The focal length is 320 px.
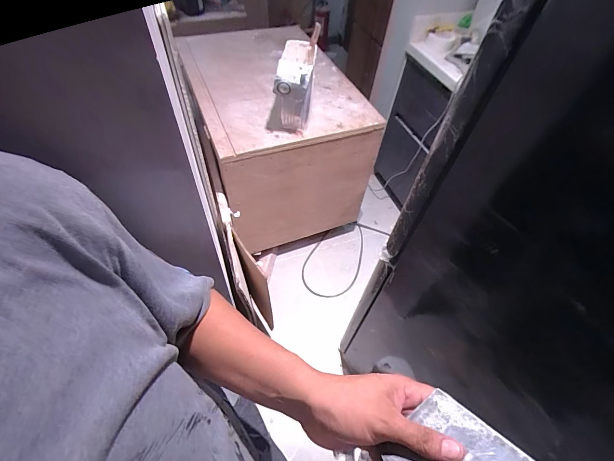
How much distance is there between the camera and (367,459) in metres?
1.042

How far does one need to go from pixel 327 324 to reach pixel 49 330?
153.9 cm

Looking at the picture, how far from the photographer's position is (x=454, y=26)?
1448 millimetres

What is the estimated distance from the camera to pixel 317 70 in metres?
1.397

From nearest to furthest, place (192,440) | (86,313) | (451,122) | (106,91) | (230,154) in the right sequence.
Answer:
(86,313) < (192,440) < (106,91) < (451,122) < (230,154)

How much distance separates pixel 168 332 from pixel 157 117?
0.209 m

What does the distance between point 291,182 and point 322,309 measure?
73.2cm

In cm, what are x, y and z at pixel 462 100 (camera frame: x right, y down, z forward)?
(23.4, -19.6, 47.8)

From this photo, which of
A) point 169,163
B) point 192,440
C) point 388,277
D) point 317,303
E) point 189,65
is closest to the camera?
point 192,440

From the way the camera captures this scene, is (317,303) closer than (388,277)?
No

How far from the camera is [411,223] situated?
0.660m

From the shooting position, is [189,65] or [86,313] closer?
[86,313]

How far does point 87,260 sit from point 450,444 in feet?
1.005

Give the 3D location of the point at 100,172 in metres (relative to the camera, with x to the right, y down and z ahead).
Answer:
(-0.226, -0.063, 0.347)

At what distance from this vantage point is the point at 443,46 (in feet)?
4.778

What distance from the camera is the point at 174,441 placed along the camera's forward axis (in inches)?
8.82

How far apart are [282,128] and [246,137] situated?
14.4 centimetres

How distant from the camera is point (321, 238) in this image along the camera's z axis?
1811 mm

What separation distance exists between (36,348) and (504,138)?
1.884 feet

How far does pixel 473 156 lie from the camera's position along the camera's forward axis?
49.8 cm

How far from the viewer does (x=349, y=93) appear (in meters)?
1.346

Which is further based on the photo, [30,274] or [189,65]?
[189,65]

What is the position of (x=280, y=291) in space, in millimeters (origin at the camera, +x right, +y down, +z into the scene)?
(-143, 324, 1698)
